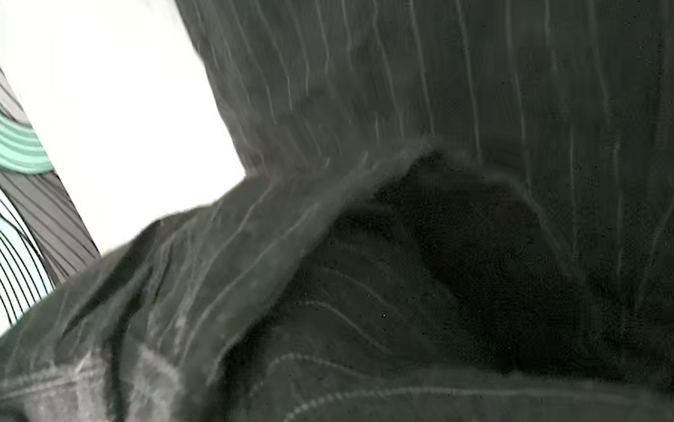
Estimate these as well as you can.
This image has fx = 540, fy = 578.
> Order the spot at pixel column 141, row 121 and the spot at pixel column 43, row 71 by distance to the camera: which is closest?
spot at pixel column 141, row 121
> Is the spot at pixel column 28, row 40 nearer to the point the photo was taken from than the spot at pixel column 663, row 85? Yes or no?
No.
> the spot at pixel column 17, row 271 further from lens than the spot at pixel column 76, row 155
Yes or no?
Yes.
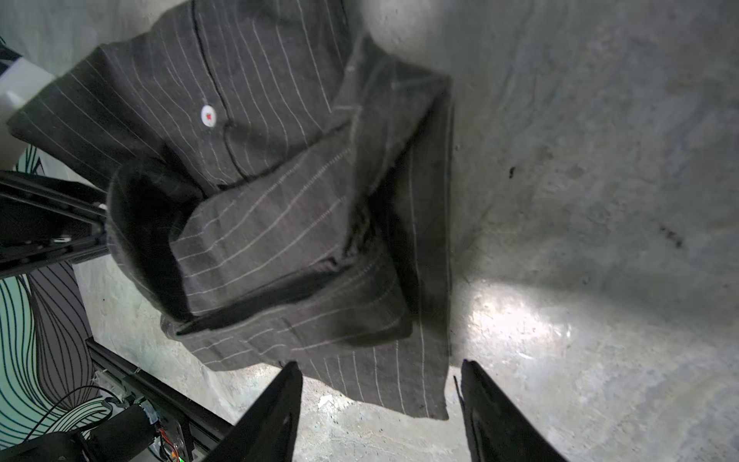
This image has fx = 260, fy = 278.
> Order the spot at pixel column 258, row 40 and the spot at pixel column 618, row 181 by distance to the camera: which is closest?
spot at pixel column 618, row 181
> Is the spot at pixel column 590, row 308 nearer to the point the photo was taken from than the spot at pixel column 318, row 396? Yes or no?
Yes.
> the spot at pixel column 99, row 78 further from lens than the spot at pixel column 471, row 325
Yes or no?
Yes.
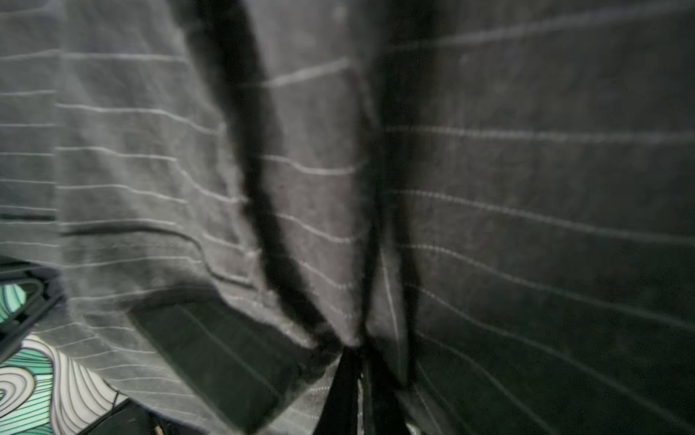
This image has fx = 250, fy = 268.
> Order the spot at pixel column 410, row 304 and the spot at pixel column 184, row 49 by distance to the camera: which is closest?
spot at pixel column 184, row 49
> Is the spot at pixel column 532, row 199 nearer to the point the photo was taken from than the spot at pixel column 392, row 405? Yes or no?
Yes.
